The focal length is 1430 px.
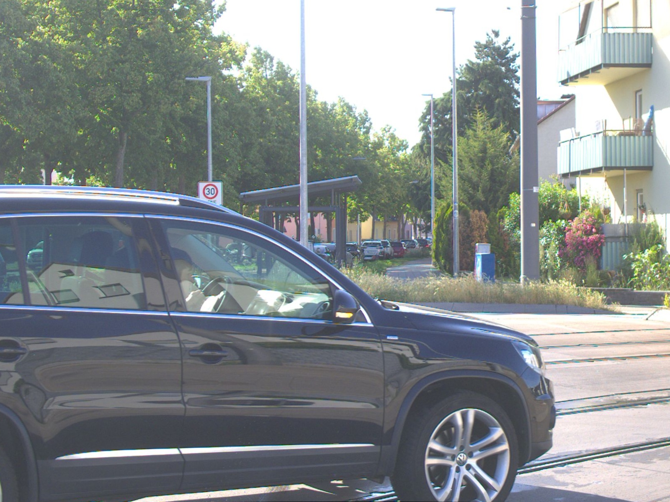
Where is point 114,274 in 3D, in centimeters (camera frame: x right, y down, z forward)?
(-99, 10, 647)

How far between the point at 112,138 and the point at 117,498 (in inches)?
1812

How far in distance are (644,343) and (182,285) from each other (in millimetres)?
11093

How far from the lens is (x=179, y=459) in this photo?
255 inches

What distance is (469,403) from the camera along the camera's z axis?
733 centimetres

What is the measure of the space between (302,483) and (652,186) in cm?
3434

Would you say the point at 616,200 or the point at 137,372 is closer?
the point at 137,372

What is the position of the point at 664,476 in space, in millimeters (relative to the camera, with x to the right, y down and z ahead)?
(2037, 1383, 8851)

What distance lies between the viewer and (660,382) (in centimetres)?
1373

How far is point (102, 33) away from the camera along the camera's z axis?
52.5 meters

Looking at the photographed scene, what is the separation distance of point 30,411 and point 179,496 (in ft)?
2.69

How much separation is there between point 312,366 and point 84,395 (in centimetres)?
111

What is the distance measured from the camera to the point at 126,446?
634 centimetres

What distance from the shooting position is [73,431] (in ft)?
20.5

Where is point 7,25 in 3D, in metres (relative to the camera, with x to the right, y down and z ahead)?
(-10.45, -7.16, 45.90)

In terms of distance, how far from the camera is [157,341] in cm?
641

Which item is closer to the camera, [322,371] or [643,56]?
[322,371]

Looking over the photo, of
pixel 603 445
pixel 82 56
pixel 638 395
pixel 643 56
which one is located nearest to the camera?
pixel 603 445

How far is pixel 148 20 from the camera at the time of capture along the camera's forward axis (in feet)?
170

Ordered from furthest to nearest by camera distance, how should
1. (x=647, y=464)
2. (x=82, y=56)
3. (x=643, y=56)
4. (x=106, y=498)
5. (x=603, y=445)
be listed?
(x=82, y=56), (x=643, y=56), (x=603, y=445), (x=647, y=464), (x=106, y=498)

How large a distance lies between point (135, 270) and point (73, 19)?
4424 cm

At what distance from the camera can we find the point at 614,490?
833 centimetres

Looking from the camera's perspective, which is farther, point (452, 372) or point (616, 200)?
point (616, 200)
